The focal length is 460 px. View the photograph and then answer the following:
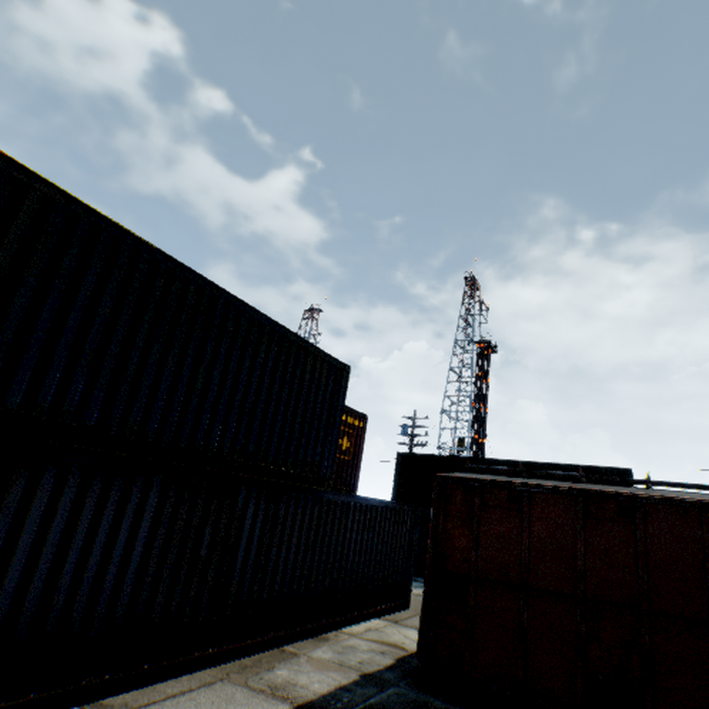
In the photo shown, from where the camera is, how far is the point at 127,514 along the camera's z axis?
21.9 feet

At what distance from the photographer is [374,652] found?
30.6 feet

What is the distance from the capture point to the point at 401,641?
1036cm

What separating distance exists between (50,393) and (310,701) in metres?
5.59

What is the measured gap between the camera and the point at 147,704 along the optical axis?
6221 mm

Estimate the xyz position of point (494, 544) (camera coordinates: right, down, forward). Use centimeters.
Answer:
(247, 335, 777)

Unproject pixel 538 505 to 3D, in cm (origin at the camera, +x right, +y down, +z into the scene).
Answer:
(320, 265, 762)

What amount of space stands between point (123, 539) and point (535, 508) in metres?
6.37

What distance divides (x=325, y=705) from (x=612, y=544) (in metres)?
4.94

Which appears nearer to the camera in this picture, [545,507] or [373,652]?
[545,507]

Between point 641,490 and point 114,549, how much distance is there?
8.29 m

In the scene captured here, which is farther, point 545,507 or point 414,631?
point 414,631

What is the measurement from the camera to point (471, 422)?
56.8m

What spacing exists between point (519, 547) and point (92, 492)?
6.52 meters

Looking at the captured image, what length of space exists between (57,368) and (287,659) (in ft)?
20.9

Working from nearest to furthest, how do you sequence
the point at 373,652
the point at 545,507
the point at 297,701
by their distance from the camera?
the point at 297,701 < the point at 545,507 < the point at 373,652

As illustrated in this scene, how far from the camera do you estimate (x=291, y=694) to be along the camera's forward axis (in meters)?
6.96

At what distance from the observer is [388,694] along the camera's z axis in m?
7.33

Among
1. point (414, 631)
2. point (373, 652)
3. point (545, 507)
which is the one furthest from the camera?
point (414, 631)

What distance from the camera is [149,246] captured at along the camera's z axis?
7.01 meters

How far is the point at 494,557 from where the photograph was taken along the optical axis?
25.3ft

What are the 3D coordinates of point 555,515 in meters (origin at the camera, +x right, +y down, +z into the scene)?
(3.42, 2.76, 7.43)
